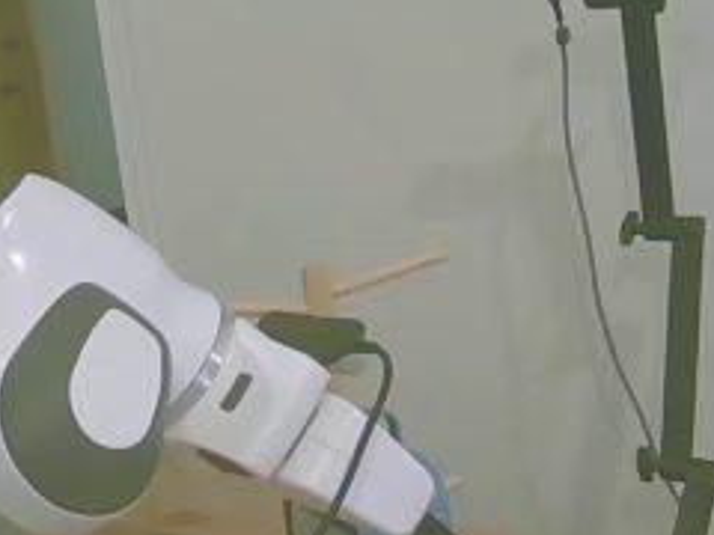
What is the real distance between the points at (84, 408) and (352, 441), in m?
0.140
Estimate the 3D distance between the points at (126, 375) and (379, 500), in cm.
14.4
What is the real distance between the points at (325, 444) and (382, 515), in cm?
4.6
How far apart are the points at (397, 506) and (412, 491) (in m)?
0.011
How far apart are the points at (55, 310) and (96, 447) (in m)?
0.068
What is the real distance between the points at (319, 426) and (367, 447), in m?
0.025
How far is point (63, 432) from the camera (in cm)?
49.2
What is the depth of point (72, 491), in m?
0.496
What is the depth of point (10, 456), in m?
0.490
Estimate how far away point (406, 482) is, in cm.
57.6
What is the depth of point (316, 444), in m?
0.566
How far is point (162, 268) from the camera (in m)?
0.589
